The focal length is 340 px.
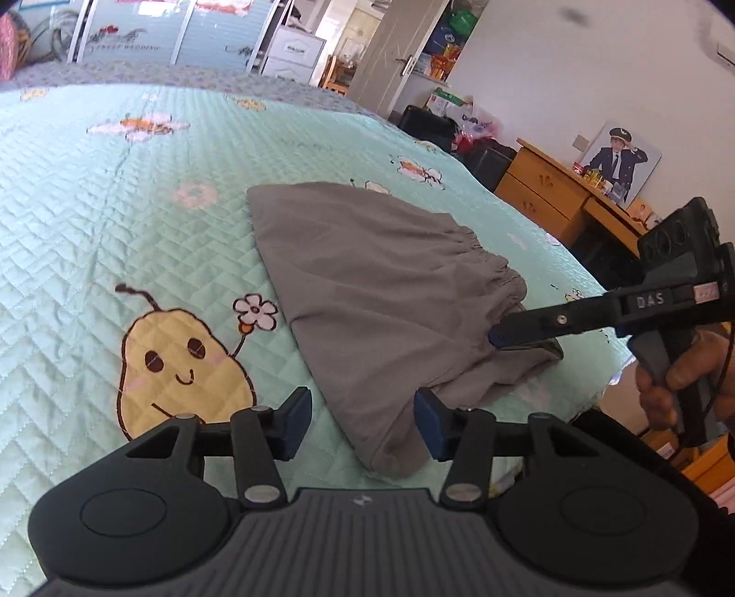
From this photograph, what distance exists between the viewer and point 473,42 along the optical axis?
199.1 centimetres

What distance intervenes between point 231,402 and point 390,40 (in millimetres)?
3398

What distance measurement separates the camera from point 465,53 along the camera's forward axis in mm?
2075

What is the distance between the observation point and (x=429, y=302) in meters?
0.258

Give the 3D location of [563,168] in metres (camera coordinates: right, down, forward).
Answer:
(0.902, -0.640, 1.234)

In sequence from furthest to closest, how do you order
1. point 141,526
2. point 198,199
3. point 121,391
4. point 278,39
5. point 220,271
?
1. point 278,39
2. point 198,199
3. point 220,271
4. point 121,391
5. point 141,526

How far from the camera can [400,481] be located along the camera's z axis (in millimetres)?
164

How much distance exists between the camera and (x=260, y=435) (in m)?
0.087

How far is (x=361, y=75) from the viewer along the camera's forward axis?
279.0 centimetres

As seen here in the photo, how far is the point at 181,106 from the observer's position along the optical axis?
0.528 metres

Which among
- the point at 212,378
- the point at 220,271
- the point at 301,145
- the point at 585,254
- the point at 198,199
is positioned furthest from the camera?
the point at 585,254

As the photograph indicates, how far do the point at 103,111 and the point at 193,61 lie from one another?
1924 millimetres

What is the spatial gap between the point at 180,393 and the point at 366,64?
3568mm

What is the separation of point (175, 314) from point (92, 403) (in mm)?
79

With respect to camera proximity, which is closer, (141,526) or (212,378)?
(141,526)

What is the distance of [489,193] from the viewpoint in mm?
875

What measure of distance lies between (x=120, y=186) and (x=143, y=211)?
61 millimetres

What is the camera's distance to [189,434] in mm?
81

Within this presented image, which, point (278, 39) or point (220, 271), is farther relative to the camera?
point (278, 39)

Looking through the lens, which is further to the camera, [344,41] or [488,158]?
[344,41]

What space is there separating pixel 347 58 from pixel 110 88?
4.916 meters

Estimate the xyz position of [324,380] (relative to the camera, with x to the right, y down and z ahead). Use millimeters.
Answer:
(-21, 39, 192)

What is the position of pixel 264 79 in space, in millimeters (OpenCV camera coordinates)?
(-411, -992, 1172)
